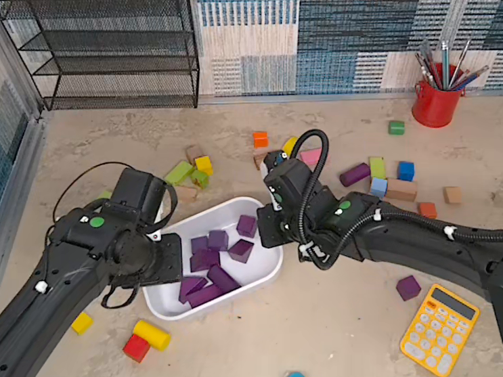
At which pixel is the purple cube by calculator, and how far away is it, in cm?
(408, 290), 90.7 cm
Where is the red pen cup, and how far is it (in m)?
(434, 108), 1.168 m
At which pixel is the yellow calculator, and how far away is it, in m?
(437, 336), 0.862 m
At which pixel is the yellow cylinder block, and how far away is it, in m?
(161, 340), 0.855 m
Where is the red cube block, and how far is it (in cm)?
(137, 348), 85.9 cm
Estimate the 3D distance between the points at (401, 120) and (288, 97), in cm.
27.9
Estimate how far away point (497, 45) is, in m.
1.17
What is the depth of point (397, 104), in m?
1.22
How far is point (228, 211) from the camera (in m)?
0.95
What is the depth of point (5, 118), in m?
1.15
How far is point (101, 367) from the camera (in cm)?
85.0
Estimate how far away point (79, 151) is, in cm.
113.8
